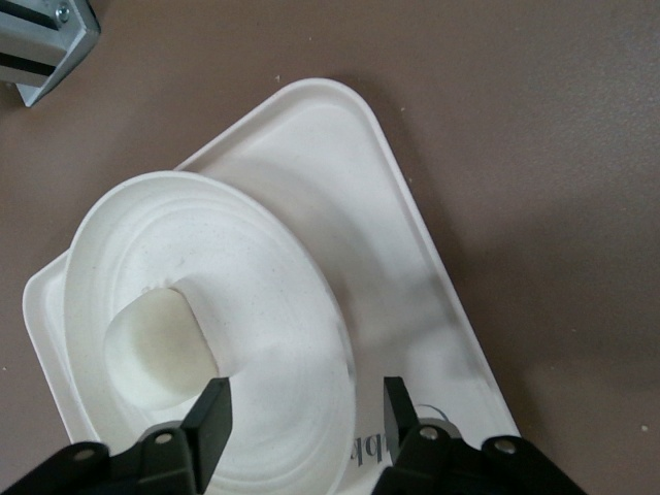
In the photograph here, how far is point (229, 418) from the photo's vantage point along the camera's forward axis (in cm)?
15.6

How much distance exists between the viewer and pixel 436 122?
6.56 inches

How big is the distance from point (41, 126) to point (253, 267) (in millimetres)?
202

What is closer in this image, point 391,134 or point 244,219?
point 391,134

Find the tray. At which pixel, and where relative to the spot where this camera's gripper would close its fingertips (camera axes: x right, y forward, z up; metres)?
(340,155), offset (0.015, 0.018, 0.102)

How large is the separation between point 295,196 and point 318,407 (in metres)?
0.110

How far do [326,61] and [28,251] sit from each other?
0.279 metres

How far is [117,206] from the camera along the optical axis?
0.711 ft

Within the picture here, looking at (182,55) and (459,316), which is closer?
(459,316)

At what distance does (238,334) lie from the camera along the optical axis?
0.721ft

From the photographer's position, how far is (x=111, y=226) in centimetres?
22.7

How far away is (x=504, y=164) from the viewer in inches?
6.22

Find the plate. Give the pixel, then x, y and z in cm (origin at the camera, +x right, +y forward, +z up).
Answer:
(259,290), at (-3.8, 20.9, -2.1)

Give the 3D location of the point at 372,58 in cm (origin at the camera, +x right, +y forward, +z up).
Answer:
(1.8, 17.4, 8.4)

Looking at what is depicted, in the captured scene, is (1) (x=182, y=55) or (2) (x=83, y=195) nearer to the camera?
(1) (x=182, y=55)

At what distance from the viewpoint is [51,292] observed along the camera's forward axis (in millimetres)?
299

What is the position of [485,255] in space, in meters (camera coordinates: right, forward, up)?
(0.064, 0.166, -0.003)

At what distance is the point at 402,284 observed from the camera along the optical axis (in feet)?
0.588

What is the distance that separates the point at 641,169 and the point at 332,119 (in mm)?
120

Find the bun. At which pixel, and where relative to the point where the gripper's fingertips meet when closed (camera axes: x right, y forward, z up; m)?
(156,341), offset (-0.078, 0.036, 0.013)
